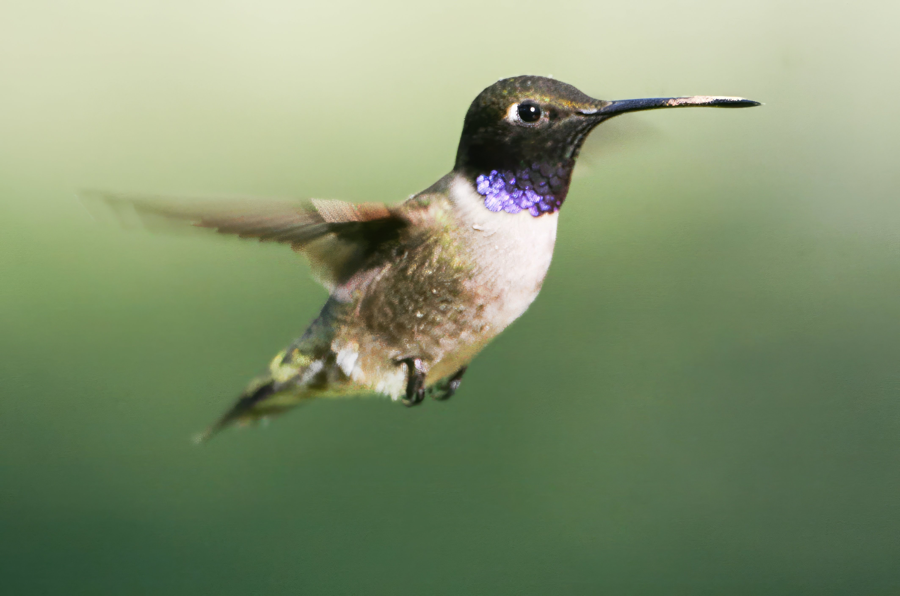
Q1. Give the depth of the hovering hummingbird at 422,251 relative to the camera. No need to be exact.
A1. Its depth is about 15 centimeters.

